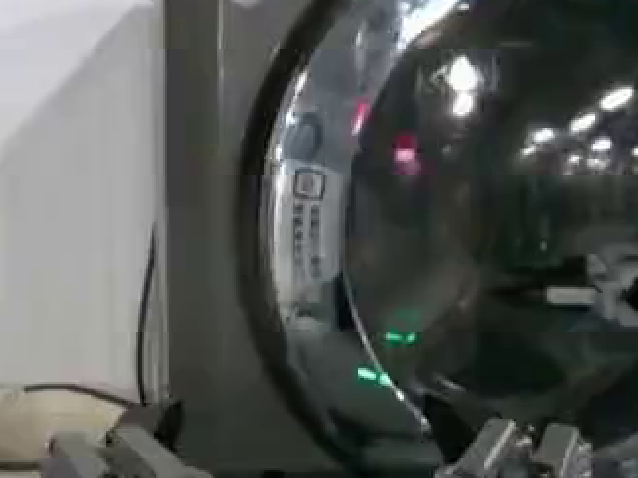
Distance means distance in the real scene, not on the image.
From the spot at pixel (89,28) to the spot at pixel (227,83) it is 913 mm.
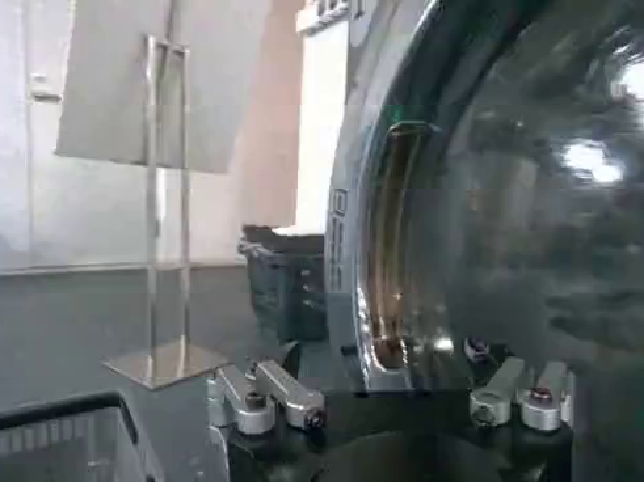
From the spot at pixel (196,414) to the spot at pixel (135,394) it is 241 mm.
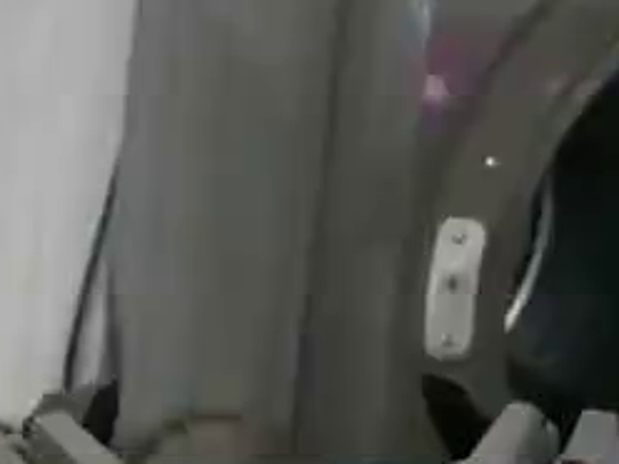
From the spot at pixel (373,96) to the dark grey front-loading machine at (268,113) it is 118 mm.
